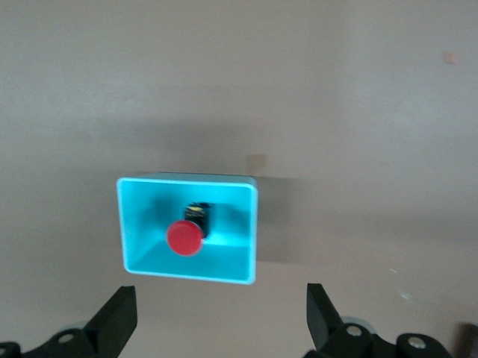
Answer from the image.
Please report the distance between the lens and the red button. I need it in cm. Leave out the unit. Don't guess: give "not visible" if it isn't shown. 29.2
